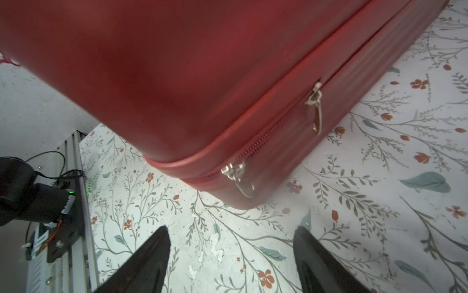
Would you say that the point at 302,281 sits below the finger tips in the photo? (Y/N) Y
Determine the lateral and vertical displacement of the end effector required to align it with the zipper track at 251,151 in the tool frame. 1.1 cm right, then 3.9 cm up
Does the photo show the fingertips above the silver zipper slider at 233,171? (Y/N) N
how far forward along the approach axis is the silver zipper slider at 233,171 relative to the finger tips Approx. 1.8 cm
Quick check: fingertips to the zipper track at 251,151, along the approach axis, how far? Approx. 2.7 cm
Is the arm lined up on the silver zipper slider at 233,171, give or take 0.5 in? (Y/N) N
